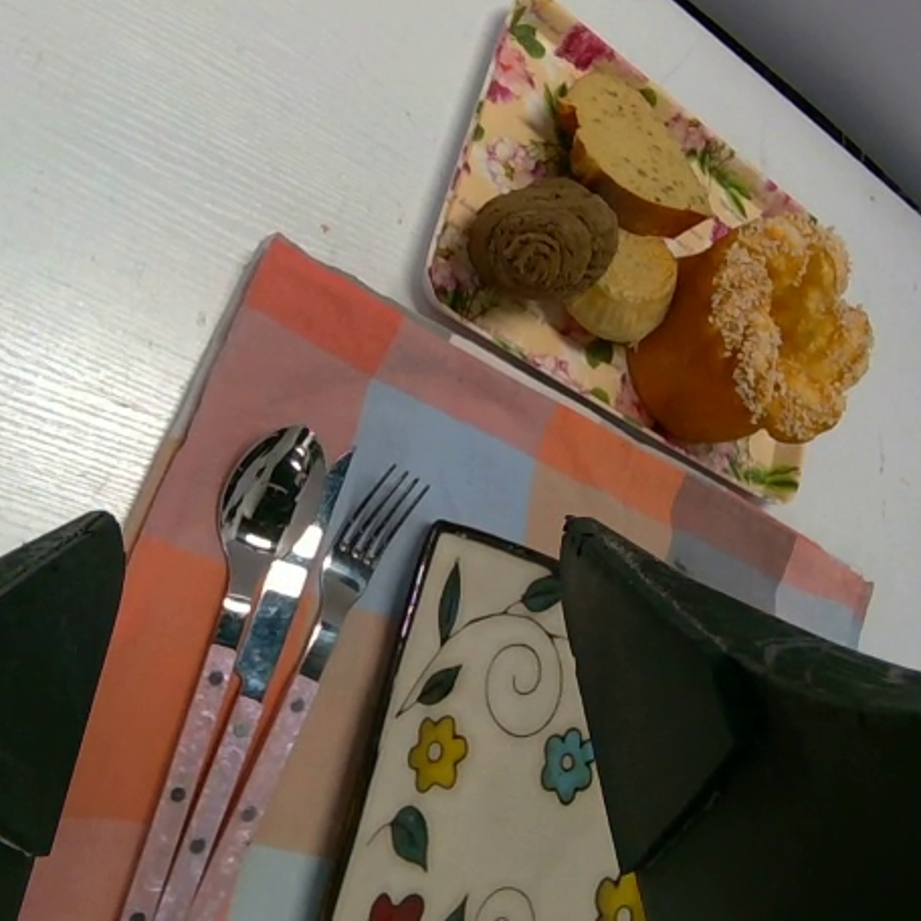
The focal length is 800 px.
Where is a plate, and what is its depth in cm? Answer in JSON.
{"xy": [483, 814], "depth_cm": 36.9}
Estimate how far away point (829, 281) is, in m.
0.423
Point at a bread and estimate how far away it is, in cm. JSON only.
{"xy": [627, 158], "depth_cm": 41.9}
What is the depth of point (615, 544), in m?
0.124
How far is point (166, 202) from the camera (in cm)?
34.7
